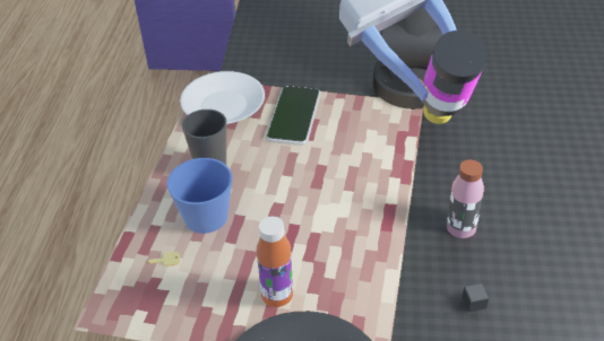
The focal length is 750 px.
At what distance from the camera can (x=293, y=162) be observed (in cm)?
119.9

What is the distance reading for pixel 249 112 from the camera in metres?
1.267

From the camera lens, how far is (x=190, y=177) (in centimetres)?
110.9

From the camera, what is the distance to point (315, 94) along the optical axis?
1.307 m

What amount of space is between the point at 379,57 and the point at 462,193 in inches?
13.70

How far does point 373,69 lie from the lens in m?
1.315

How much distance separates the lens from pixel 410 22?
3.913ft

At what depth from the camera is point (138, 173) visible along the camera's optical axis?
8.096ft

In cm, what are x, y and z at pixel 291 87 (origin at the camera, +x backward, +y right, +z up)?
(-132.3, -1.9, 14.6)

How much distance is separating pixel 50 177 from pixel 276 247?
1727mm

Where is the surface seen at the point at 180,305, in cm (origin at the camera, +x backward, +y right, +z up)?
(-101.0, -16.1, -17.9)

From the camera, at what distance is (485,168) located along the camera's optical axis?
1.176m

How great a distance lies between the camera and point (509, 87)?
1.319 metres

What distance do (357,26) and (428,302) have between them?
43.0 centimetres

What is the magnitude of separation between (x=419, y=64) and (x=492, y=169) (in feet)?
0.696

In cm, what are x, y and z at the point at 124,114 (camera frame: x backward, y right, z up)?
(-268.3, -62.6, 19.9)
